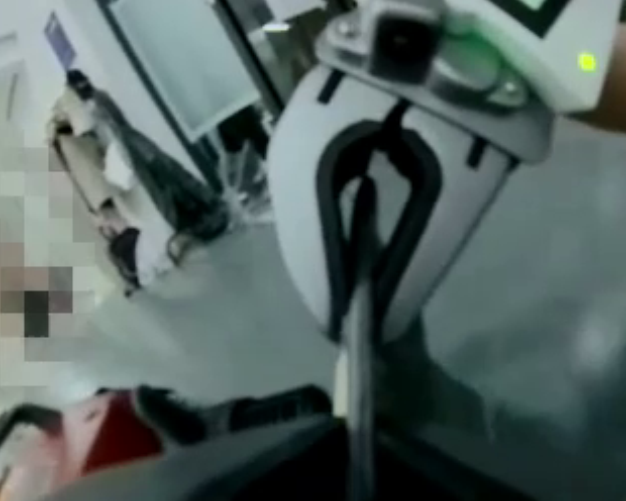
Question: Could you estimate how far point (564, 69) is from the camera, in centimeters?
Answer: 7.4 centimeters

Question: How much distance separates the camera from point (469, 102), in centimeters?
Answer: 10.4 centimeters

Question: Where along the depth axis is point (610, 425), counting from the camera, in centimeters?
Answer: 25.9 centimeters

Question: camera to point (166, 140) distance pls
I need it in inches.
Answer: 80.7 inches

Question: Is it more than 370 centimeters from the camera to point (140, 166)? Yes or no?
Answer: no

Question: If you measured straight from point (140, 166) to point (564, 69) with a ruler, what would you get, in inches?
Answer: 80.1 inches

